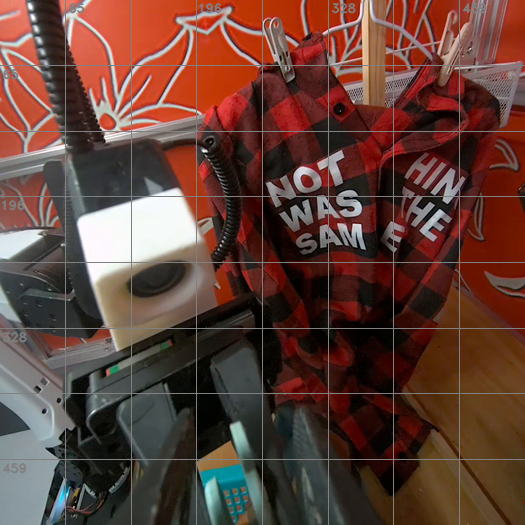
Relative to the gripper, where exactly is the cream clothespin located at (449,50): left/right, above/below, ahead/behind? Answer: 0.233 m right, 0.135 m up and 0.345 m forward in the gripper frame.
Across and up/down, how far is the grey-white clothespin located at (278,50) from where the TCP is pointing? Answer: 0.030 m right and 0.129 m up.
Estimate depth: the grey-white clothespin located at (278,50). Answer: The depth is 0.301 m.
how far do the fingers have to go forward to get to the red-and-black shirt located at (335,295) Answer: The red-and-black shirt located at (335,295) is 0.310 m ahead.
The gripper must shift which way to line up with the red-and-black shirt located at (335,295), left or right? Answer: For the red-and-black shirt located at (335,295), it's right.
